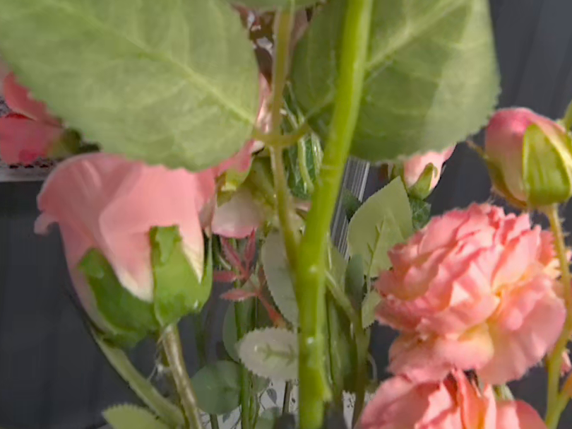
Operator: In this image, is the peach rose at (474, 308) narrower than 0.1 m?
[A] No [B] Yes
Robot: B
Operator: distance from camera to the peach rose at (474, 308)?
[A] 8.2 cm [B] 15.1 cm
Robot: B
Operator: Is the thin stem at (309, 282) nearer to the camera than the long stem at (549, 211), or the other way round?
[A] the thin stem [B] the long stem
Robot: A
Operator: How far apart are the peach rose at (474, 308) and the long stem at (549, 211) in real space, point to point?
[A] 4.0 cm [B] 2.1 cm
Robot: A
